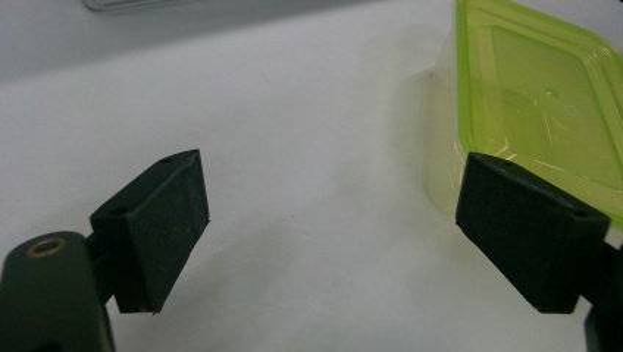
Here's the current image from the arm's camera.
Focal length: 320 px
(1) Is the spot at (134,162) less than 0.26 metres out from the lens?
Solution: yes
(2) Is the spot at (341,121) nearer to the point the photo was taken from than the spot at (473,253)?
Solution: no
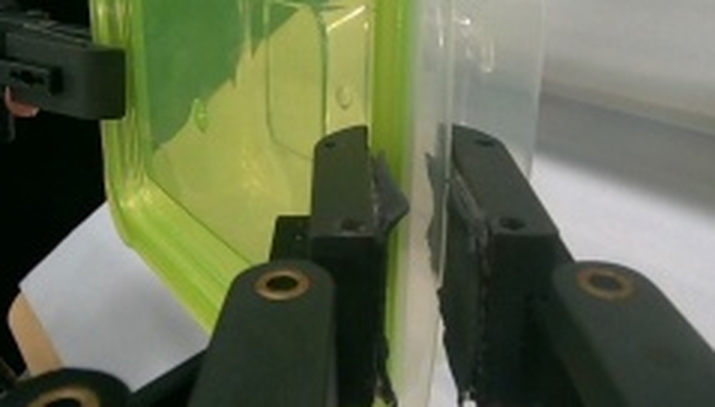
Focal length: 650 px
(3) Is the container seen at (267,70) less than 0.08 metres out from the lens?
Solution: no
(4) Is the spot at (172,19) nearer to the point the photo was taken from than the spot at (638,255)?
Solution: yes
